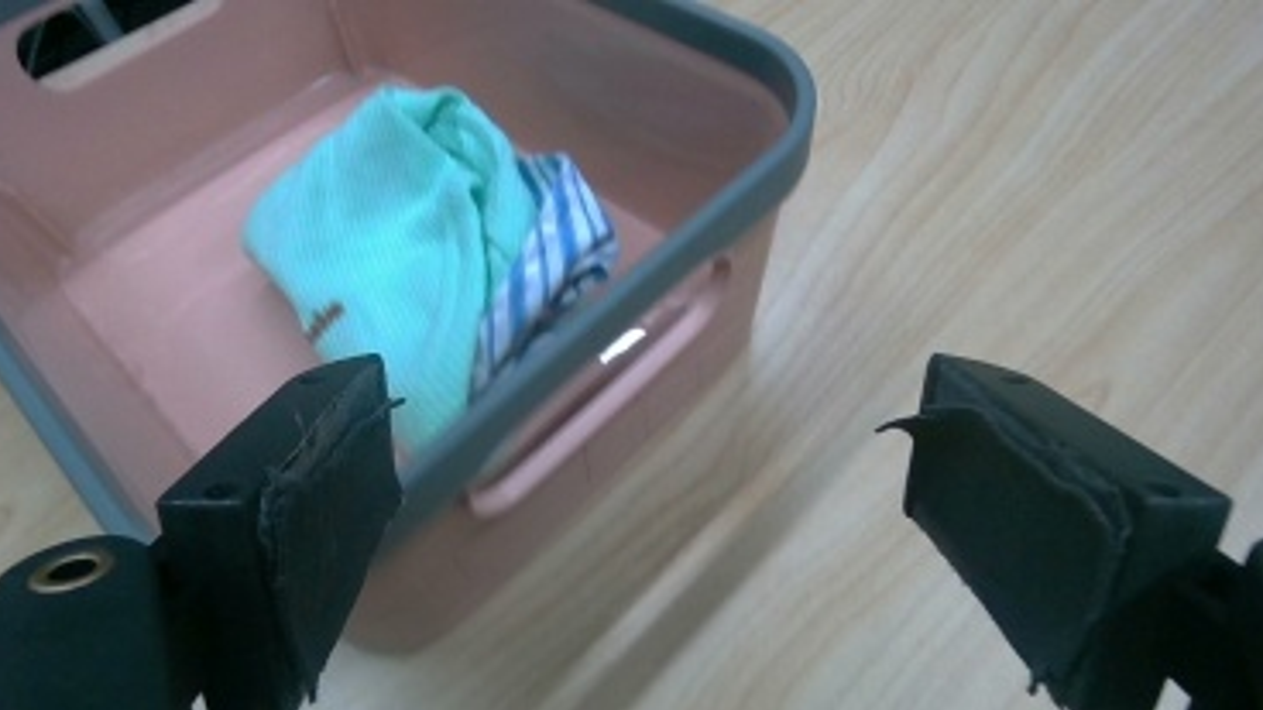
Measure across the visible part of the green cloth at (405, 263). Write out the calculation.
Physical span ~ 8.5 cm
Edges: (317, 345), (516, 162)
Apparent span = sqrt((516 - 317)**2 + (345 - 162)**2) = 270 px
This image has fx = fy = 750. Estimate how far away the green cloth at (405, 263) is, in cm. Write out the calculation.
Depth = focal length * physical span / apparent span = 750 * 8.5 / 270 = 23.6 cm
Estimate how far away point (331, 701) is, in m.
0.206
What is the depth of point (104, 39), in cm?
29.0
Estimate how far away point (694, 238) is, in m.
0.170
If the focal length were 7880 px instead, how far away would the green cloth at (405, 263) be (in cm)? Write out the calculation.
Depth = focal length * physical span / apparent span = 7880 * 8.5 / 270 = 248.1 cm
